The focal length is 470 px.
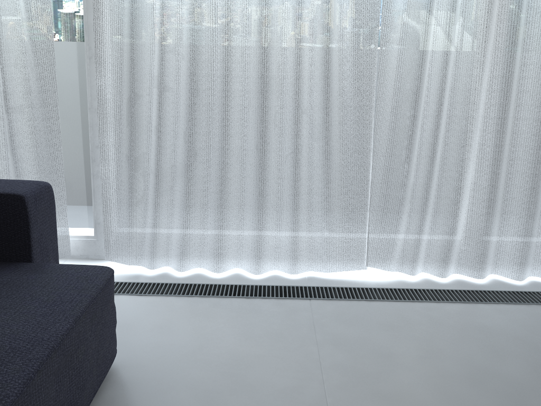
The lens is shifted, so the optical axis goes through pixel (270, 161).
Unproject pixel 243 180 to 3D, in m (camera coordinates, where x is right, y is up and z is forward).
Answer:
(-0.11, -0.08, 1.97)

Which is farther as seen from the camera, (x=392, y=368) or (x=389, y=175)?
(x=389, y=175)

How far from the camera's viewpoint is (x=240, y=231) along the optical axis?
79.0 inches

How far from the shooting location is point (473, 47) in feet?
5.97

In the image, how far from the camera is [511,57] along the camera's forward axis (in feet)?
5.98

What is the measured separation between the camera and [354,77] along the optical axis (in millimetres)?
1852

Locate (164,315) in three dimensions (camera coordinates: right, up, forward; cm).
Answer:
(-37, -55, 165)

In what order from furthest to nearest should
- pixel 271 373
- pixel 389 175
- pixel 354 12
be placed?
pixel 389 175, pixel 354 12, pixel 271 373

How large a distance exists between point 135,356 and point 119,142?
2.84 feet

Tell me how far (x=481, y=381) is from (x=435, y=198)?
2.63 feet

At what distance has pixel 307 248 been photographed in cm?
200

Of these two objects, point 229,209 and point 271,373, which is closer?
point 271,373

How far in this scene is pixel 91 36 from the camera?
1944 mm

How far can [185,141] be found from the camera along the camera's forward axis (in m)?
1.89

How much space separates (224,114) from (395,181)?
753 millimetres

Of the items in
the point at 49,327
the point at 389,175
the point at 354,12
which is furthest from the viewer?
the point at 389,175

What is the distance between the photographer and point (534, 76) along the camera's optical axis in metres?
1.85

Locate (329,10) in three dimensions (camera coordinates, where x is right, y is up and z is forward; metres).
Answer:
(0.22, 0.57, 1.76)

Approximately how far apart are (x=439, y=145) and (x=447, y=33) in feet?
1.46

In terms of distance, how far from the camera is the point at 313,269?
2.02 m

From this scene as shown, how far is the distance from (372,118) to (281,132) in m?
0.37

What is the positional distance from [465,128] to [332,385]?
44.1 inches

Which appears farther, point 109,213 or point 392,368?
point 109,213
